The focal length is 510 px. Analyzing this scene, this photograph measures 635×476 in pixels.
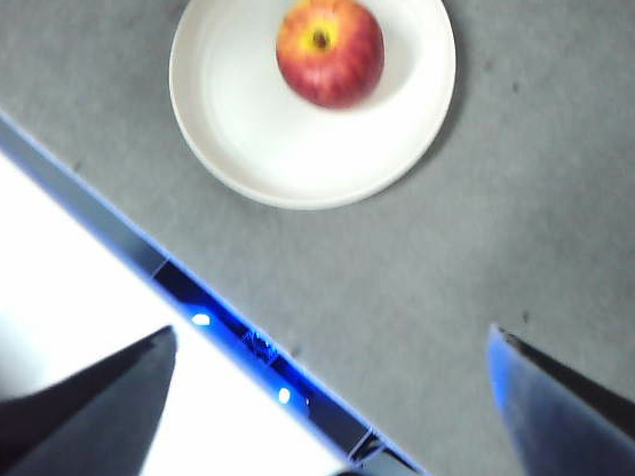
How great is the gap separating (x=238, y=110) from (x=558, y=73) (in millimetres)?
232

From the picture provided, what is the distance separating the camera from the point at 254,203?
38.3 centimetres

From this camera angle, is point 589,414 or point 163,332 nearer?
point 589,414

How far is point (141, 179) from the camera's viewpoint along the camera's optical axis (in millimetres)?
395

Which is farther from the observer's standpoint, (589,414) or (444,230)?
(444,230)

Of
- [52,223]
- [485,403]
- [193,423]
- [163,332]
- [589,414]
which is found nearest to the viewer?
[589,414]

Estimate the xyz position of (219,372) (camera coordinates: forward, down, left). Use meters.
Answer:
(0.373, 0.096, 0.070)

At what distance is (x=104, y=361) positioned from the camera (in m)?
0.107

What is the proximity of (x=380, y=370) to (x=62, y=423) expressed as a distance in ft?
0.972

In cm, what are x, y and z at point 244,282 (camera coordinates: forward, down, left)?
(37.8, 3.2, 5.3)

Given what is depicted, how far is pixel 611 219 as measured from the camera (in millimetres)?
346

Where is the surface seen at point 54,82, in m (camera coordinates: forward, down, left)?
(0.412, -0.120, 0.203)

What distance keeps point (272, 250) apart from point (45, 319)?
0.175 m

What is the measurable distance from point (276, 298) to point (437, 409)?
13.7 centimetres

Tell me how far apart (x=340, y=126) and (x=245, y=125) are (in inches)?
2.77

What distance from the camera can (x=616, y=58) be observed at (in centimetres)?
35.4

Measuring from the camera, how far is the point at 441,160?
0.367 metres

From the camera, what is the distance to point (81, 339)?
0.386 meters

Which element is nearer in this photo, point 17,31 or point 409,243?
point 409,243

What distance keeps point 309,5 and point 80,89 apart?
19.9cm

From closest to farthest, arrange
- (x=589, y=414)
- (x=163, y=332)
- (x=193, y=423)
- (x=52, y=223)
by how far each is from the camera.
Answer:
(x=589, y=414) → (x=163, y=332) → (x=193, y=423) → (x=52, y=223)

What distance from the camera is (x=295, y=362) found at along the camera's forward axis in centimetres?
36.8

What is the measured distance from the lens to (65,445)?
0.085 m
